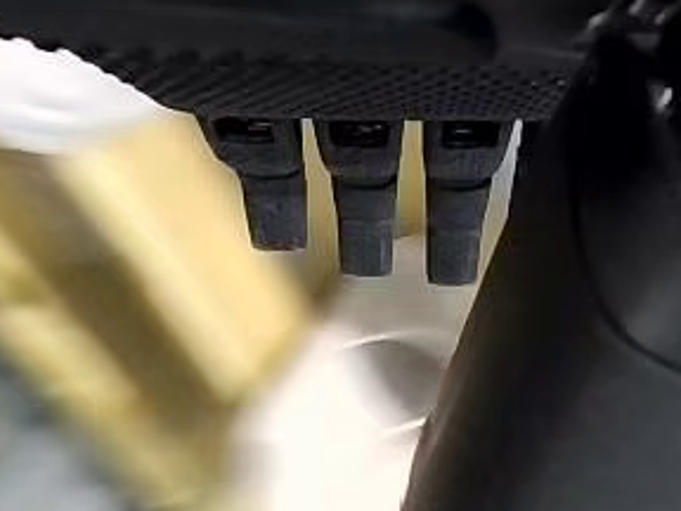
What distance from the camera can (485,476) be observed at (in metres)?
0.075

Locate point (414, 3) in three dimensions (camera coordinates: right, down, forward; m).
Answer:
(0.006, -0.021, 0.059)

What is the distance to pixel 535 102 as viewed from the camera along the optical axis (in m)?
0.079

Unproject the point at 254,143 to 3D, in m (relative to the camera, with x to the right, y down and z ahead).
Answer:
(-0.016, -0.021, 0.135)

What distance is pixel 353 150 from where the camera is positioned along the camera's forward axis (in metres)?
0.141

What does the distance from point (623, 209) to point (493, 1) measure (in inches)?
0.80

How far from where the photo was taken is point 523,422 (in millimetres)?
69

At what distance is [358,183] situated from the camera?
0.160m

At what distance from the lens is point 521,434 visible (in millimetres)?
69

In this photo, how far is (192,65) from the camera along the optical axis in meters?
0.081

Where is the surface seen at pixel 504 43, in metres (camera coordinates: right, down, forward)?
(0.015, -0.019, 0.062)

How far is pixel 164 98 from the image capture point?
0.089 metres

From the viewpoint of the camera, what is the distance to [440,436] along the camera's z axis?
0.081m
